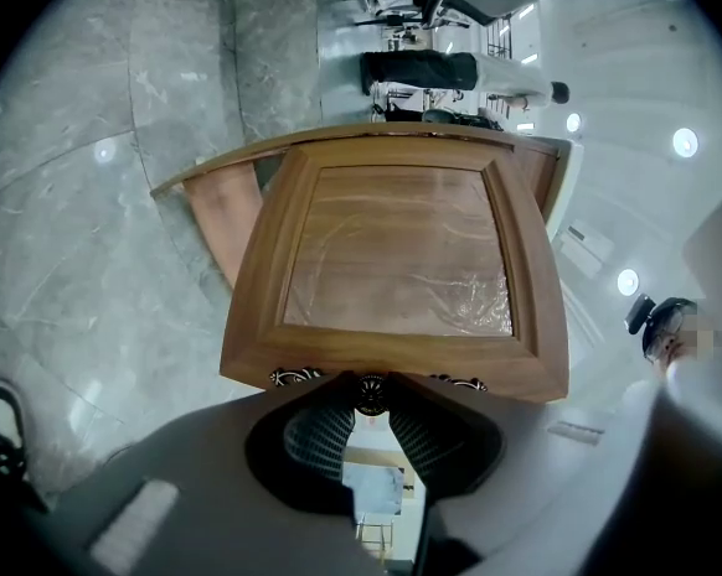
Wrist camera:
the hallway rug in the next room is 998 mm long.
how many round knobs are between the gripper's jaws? just one
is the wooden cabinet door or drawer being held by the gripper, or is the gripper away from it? gripper is at its knob
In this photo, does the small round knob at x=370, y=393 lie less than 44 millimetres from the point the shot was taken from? No
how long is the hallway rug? the hallway rug is 998 mm long.
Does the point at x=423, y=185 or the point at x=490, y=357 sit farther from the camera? The point at x=423, y=185
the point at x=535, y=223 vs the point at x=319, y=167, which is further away The point at x=319, y=167
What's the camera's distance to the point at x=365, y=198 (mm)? 148 millimetres
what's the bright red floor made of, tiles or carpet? the floor isn't red, it's grey and looks like marbled tiles.
